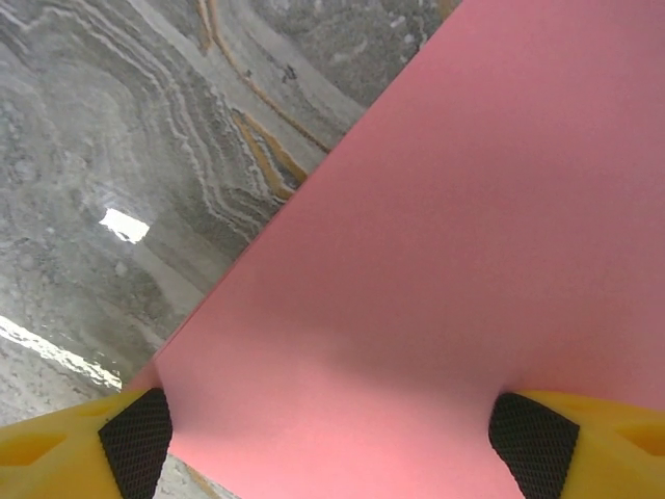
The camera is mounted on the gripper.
Q: Estimate the distance that separates the spot at pixel column 620, row 123 and the spot at pixel column 310, row 307. [cm] Round it. Spell it out.
A: six centimetres
Q: depth from camera for the spot at pixel column 374, row 281
[cm] Round it. Spell it out.
A: seven centimetres
Q: Where along the depth axis is the spot at pixel column 310, row 307, counting from the camera? [cm] Round it. Spell it out.
A: seven centimetres
Q: What is the distance between the camera and the spot at pixel column 484, row 254? [cm] Round it. Spell it out.
A: seven centimetres
Q: distance from the spot at pixel column 484, row 254 to the spot at pixel column 423, row 163? [cm] Round it. Spell it out.
A: two centimetres
Q: Is the spot at pixel column 423, row 163 in excess of 5 centimetres from the lens? Reply YES or NO.
A: YES
Q: Tell me the distance from the camera to the spot at pixel column 620, row 123. [cm] Round it. Spell it out.
A: six centimetres
